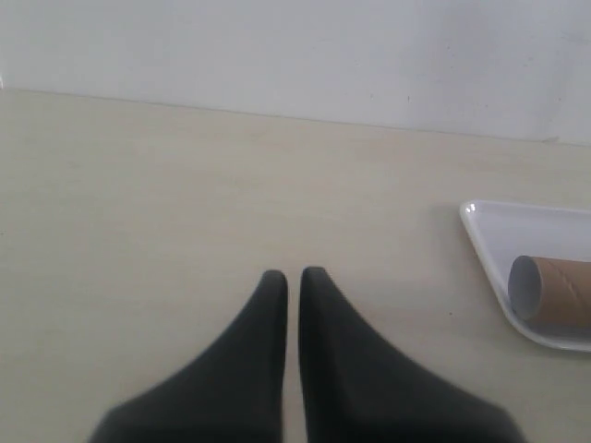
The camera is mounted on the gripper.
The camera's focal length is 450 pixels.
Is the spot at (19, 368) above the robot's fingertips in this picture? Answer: No.
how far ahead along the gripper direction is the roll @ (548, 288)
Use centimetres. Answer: Approximately 19.2 centimetres.
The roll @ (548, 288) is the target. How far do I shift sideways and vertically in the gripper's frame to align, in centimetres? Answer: Right: 18.6 centimetres and down: 10.7 centimetres.
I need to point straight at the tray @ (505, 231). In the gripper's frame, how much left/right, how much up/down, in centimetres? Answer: Right: 21.6 centimetres and down: 12.2 centimetres.
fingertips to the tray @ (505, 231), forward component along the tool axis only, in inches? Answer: Approximately 13.0 inches.
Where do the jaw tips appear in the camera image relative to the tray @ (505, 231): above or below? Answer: Below.
